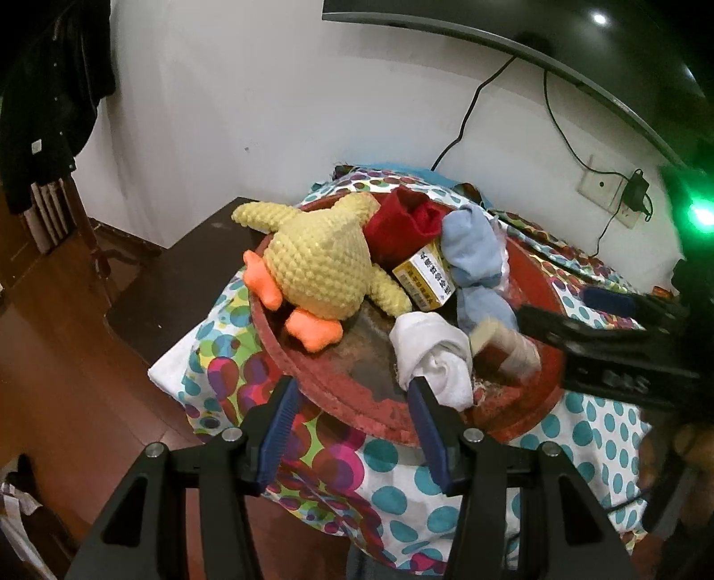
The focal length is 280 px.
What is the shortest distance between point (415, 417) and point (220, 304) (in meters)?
0.233

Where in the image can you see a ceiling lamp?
[599,18]

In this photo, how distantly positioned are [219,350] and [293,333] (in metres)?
0.067

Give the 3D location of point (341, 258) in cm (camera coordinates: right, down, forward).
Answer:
(-0.8, -3.5, 19.3)

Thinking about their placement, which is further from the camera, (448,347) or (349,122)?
(349,122)

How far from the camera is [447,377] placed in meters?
0.164

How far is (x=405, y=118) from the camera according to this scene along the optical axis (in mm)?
412

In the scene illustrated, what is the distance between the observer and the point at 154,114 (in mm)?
549

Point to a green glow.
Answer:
[701, 215]

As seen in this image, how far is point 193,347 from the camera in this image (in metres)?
0.219

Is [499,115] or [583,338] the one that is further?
[499,115]

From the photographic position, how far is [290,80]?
41.6 centimetres

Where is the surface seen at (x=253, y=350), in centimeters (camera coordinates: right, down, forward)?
(-8.1, 3.4, 21.1)

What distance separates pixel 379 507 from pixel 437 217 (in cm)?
24.1

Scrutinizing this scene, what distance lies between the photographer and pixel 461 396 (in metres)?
0.158

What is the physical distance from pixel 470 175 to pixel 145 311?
0.651m

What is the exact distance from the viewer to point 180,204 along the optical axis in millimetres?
800

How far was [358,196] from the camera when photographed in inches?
10.77

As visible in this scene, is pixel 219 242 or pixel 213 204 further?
pixel 213 204
